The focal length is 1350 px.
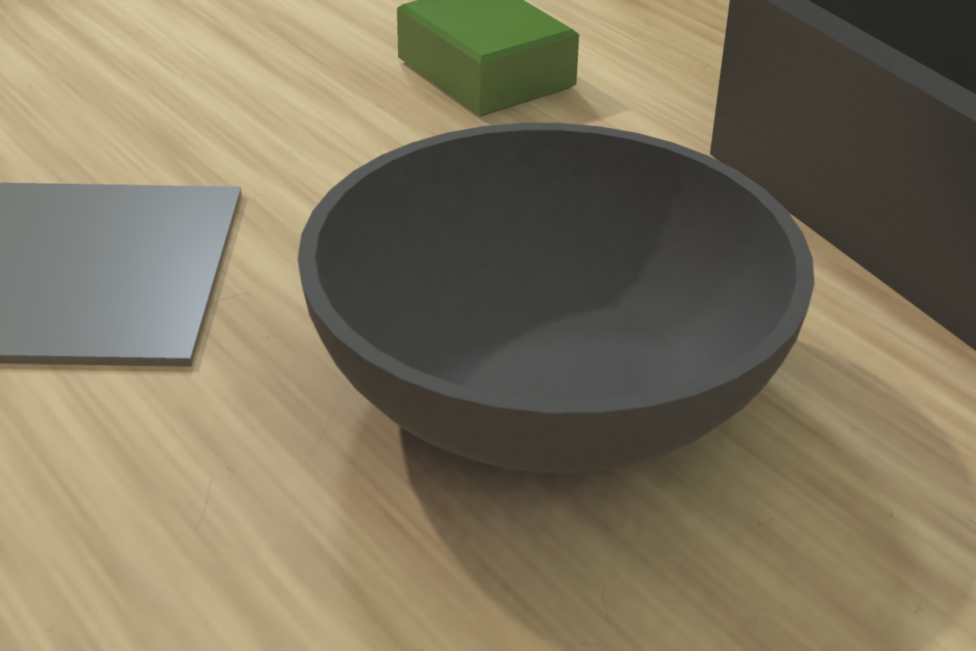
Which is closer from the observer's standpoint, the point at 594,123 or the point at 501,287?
the point at 501,287

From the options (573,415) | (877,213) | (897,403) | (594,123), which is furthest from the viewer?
(594,123)

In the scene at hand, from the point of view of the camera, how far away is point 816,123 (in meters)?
0.285

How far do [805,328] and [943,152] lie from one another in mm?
43

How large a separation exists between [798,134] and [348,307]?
0.110m

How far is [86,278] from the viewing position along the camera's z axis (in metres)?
0.274

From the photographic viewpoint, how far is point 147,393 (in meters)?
0.249

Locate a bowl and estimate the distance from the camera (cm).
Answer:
(554, 292), 26.9 cm

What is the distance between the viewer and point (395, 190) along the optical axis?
0.853 ft

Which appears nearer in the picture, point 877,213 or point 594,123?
point 877,213

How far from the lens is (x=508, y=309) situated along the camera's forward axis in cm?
26.5

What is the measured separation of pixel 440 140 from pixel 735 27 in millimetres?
80

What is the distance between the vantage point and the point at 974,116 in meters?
0.248

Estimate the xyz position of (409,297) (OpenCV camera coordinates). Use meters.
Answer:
(-0.015, -0.005, 0.259)

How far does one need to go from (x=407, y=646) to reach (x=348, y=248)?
3.12 inches

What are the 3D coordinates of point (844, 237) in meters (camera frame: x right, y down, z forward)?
(0.076, -0.019, 0.288)

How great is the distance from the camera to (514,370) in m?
0.250

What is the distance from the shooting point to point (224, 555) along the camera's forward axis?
0.217 meters
